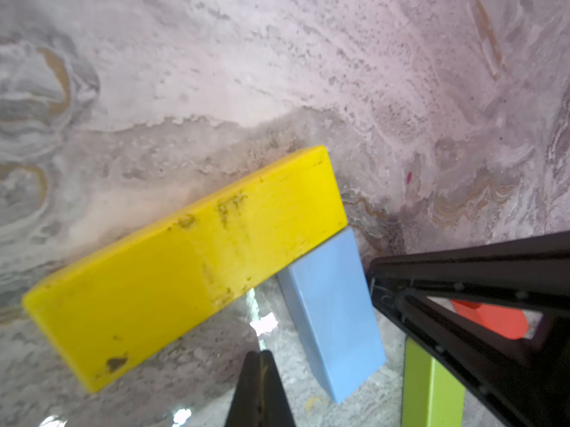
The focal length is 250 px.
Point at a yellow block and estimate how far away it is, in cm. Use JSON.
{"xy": [116, 305], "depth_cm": 6.3}
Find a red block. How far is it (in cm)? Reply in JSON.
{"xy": [499, 319], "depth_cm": 14.3}
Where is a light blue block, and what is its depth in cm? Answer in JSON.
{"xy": [323, 282], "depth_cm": 8.8}
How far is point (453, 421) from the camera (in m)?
0.136
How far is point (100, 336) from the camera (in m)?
0.062
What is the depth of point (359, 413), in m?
0.127
